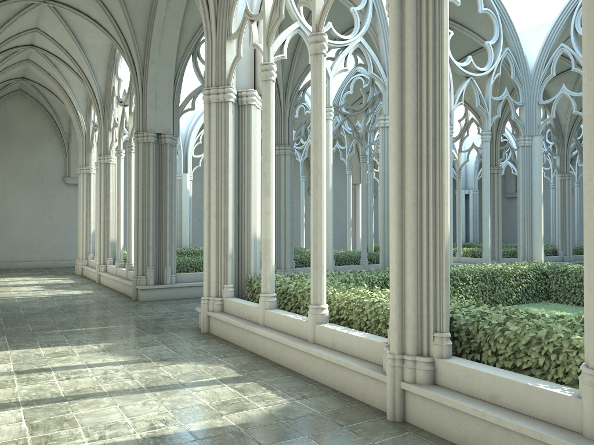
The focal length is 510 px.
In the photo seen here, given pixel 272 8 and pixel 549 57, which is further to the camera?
pixel 549 57

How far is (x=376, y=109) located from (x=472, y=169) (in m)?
15.0

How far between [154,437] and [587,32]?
14.4 ft

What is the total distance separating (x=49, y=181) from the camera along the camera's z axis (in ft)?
75.4

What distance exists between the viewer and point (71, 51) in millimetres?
15715

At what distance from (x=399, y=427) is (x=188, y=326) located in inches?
213

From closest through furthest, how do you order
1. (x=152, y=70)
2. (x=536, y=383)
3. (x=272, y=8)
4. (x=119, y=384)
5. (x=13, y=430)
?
(x=536, y=383)
(x=13, y=430)
(x=119, y=384)
(x=272, y=8)
(x=152, y=70)

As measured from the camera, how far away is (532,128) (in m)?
12.9

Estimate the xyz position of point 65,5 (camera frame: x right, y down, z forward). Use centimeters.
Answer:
(-601, -563, 1333)

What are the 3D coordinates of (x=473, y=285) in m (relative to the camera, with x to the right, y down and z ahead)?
(3.64, 1.31, 10.61)

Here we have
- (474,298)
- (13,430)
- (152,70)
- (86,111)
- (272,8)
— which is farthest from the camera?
(86,111)

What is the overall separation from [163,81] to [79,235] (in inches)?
373

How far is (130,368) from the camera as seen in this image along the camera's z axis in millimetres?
6320

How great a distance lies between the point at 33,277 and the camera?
1839 cm

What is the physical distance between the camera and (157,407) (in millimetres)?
4921

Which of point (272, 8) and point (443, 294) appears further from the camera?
point (272, 8)

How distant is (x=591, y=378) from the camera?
331 centimetres

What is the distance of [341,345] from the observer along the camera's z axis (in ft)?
18.5

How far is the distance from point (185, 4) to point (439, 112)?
30.6 feet

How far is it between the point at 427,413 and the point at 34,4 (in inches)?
565

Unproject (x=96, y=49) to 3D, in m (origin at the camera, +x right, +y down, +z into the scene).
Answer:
(-6.00, -5.17, 15.36)

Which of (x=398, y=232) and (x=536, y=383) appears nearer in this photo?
(x=536, y=383)

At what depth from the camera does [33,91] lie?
71.5 ft
